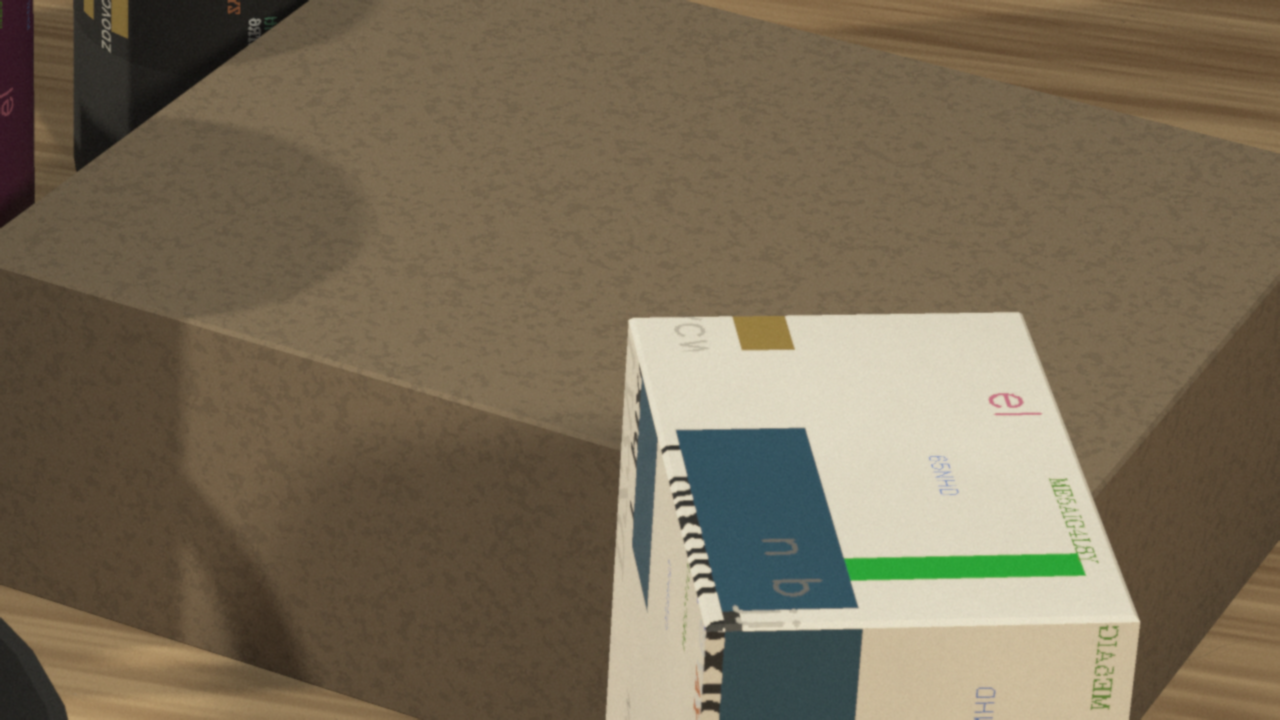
Point x=737, y=4 is farther from the camera than point x=620, y=372 by 32.7 centimeters.
Point x=240, y=402 is at a depth of 103.0 centimeters.
Point x=207, y=598 lies at roughly 105.6 centimeters from the camera.
From the camera's viewpoint, the farther of point x=39, y=5 and point x=621, y=288 is point x=39, y=5.
The camera is separated from point x=584, y=361 by 102.0 centimeters.
A string stretched from point x=240, y=402 to point x=39, y=5 would measure 31.8 centimeters.
The 3D distance between point x=207, y=598 and point x=621, y=288 comes to 10.5 centimeters.
